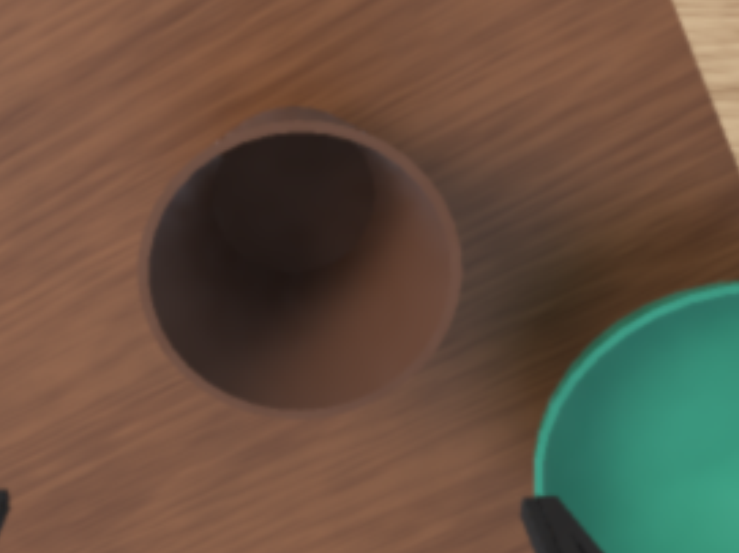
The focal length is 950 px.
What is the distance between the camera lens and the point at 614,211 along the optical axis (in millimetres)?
344

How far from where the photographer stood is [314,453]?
37.1 centimetres

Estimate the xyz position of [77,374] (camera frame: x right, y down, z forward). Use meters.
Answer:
(-0.111, 0.038, 0.349)

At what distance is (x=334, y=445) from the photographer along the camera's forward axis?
37.1cm

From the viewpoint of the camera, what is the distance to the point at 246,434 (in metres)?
0.36

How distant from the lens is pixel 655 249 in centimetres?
35.1

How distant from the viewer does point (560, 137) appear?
1.088 feet

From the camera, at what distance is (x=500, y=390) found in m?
0.37

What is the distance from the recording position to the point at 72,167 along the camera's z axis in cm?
31.8

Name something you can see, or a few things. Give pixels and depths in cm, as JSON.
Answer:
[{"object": "cup", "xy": [298, 268], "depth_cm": 33.6}]
